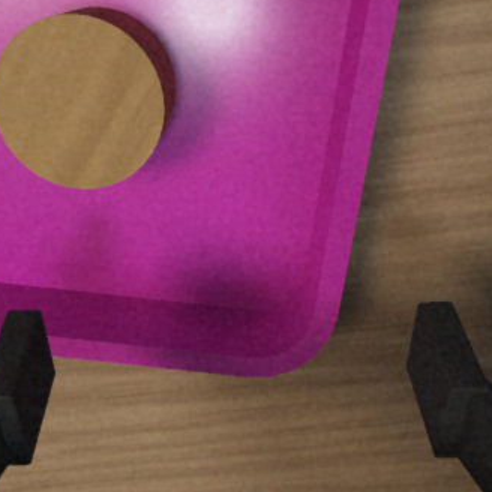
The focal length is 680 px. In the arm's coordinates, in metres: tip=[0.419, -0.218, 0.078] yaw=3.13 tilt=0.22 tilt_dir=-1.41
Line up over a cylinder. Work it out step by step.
Cylinder: at (83, 96)
Going straight down, the gripper lands at: (235, 229)
Error right in the image: about -0.040 m
Error up in the image: about 0.051 m
Image right, in the arm's axes = (cos(yaw), sin(yaw)) = (cos(3.13), sin(3.13)) = (-1.000, 0.012)
Image up, in the arm's axes = (-sin(yaw), cos(yaw)) = (-0.012, -1.000)
Move = error right * image right + error up * image up = -0.040 * (-1.000, 0.012) + 0.051 * (-0.012, -1.000) = (0.039, -0.051) m
Goal = tip + move = (0.419, -0.218) + (0.039, -0.051) = (0.458, -0.269) m
Length of the move = sqrt(0.039^2 + (-0.051)^2) = 0.064 m
Lined up to begin with (within 0.02 m)? 0.064 >= 0.02, so no
